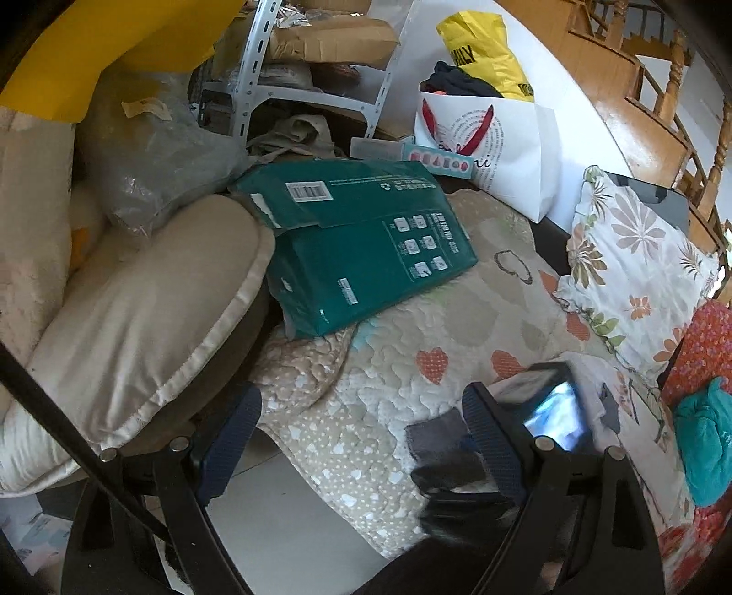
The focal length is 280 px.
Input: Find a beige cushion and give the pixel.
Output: column 137, row 320
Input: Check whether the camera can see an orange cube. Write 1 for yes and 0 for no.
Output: 0
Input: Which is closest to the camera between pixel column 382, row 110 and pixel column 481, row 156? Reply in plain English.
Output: Pixel column 481, row 156 is in front.
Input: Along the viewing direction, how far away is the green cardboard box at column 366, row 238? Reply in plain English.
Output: Estimated at 33.7 centimeters.
